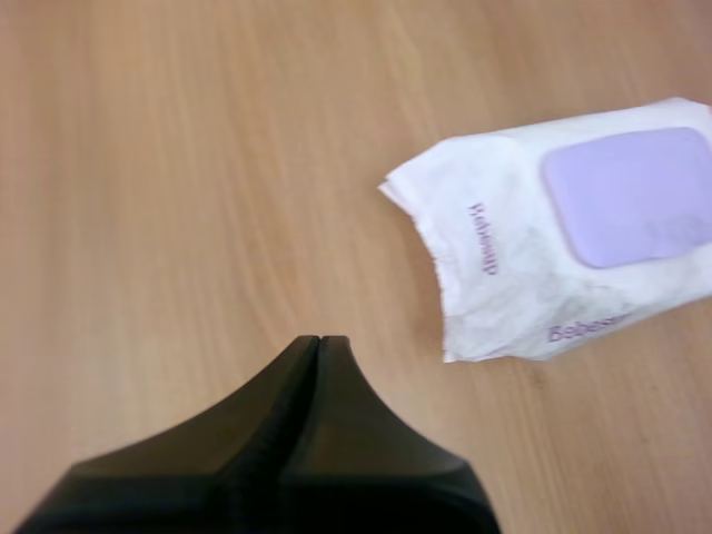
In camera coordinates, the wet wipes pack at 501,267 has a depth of 230 mm.
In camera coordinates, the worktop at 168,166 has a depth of 264 mm.
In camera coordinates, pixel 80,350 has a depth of 233 mm.
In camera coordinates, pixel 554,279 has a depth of 218 mm.
